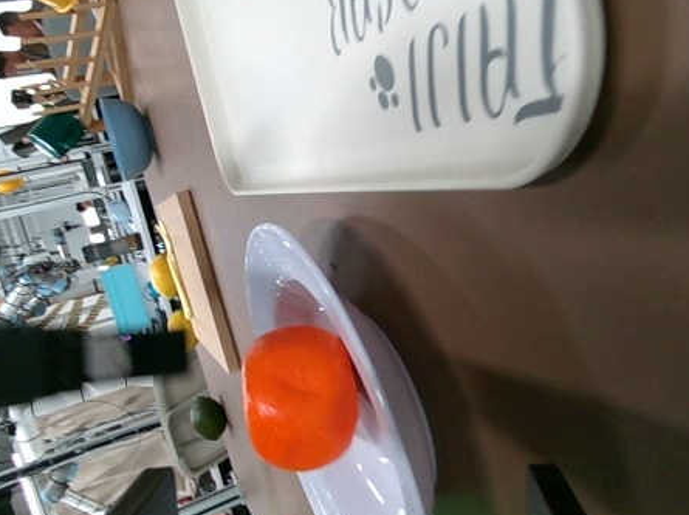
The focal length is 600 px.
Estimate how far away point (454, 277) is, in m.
0.216
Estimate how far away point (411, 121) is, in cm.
20.5
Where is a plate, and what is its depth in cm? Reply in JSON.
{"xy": [369, 497], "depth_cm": 34.1}
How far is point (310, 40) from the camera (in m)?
0.262
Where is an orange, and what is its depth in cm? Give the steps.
Location: (301, 388)
Opposite edges: (298, 326), (304, 468)
Size in the image = sqrt((304 - 298)^2 + (468 - 326)^2) = 142 px
Real size ≈ 6.8 cm
Depth = focal length * real size / size in the image = 600 * 6.8 / 142 = 28.7 cm
